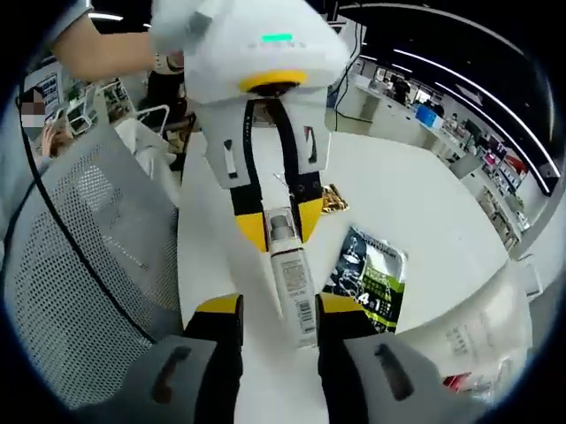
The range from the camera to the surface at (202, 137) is 40 cm.
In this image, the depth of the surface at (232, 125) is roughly 11 cm.
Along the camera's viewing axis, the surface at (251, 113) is 11 cm out.
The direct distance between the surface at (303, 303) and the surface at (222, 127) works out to 13 cm.
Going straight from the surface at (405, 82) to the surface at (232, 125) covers 528 cm.
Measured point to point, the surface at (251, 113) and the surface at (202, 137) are 36 cm apart.
